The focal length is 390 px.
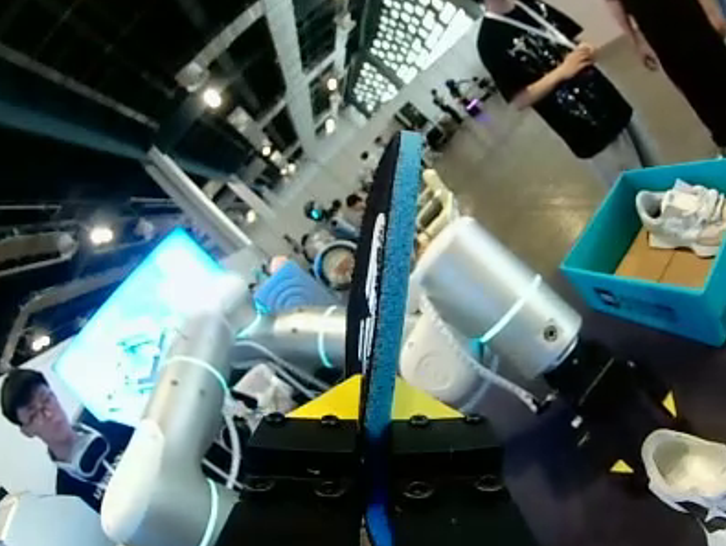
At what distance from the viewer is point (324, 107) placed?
7250mm

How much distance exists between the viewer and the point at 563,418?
0.625m

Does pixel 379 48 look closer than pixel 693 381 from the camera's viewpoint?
No

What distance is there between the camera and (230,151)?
710.2 centimetres

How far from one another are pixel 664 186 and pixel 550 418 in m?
0.533

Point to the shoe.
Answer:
(723, 482)

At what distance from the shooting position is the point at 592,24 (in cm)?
392.3

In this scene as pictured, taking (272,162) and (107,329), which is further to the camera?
(272,162)

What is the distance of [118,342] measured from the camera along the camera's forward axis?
1.585 metres

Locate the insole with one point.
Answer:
[386,317]

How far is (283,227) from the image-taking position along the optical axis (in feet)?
23.060

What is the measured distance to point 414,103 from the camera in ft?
22.909

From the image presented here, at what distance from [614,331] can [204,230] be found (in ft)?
20.876

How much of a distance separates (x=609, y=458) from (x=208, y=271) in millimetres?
1819

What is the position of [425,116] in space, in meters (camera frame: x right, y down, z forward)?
(1.214, -3.032, 7.041)

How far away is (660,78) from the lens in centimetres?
246.7

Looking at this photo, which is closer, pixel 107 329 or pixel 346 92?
pixel 107 329

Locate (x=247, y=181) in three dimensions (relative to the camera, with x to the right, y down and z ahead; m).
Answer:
(-2.313, -1.789, 7.298)

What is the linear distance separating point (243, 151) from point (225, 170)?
0.536 m
